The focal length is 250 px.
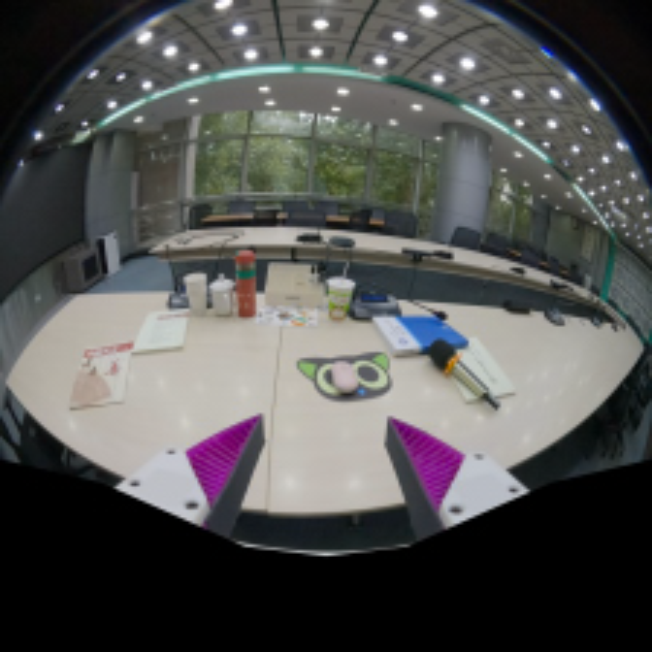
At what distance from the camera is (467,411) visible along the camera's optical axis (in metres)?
0.53

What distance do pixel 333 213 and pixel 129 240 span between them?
4421 millimetres

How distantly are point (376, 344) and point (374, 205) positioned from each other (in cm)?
536.0

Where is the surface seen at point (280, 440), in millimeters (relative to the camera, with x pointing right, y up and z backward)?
(-86, -219, -443)

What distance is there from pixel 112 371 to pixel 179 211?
5.28 metres

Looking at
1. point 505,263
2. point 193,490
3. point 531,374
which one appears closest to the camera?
point 193,490

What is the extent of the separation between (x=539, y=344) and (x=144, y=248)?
6.30m

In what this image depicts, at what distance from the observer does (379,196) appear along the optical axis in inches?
203.39

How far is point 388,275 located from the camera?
242.5 cm

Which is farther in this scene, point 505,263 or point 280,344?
point 505,263

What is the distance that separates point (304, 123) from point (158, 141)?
3254 mm

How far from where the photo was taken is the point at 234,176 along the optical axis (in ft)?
14.48

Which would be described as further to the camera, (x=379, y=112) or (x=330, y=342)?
(x=379, y=112)

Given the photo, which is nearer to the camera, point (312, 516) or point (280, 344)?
point (312, 516)

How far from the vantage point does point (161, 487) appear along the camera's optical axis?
0.213ft

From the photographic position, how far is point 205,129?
3.65 metres

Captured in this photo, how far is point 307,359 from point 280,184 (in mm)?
5138

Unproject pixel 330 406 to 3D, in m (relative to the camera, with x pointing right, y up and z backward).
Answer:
(0.009, -0.176, -0.536)

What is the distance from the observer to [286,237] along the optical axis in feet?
6.95

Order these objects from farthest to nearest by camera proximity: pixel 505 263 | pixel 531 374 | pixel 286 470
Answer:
pixel 505 263 → pixel 531 374 → pixel 286 470

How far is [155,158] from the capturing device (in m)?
3.57

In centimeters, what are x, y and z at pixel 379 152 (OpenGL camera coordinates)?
(118.5, 382.6, -461.5)

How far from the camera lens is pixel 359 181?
16.242 ft
